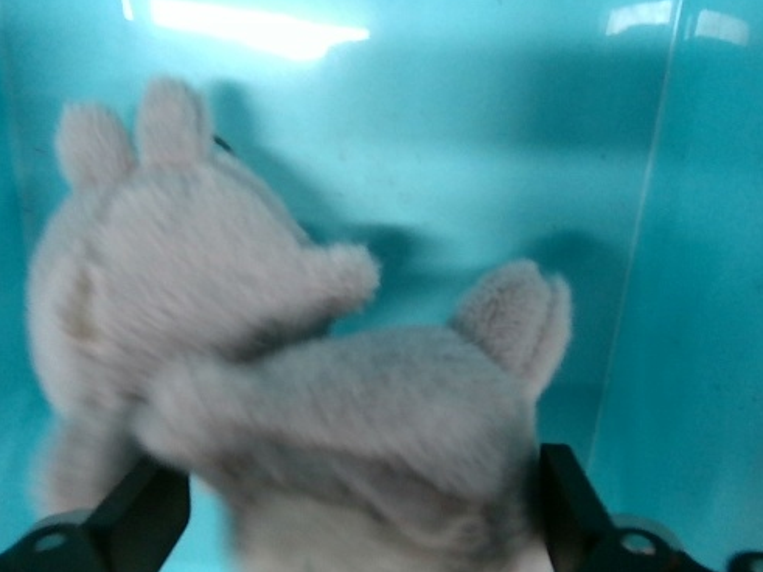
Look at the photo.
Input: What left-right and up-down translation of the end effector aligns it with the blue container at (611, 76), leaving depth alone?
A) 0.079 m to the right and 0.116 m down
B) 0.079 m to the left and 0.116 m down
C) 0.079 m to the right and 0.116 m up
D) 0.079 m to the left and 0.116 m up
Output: C
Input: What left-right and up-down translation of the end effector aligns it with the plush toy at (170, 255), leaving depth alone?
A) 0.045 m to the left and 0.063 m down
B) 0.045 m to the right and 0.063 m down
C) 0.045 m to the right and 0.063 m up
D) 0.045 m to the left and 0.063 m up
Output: D
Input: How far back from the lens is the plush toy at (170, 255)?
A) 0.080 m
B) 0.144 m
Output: B
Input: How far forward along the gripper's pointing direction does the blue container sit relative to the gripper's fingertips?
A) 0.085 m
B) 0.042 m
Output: B
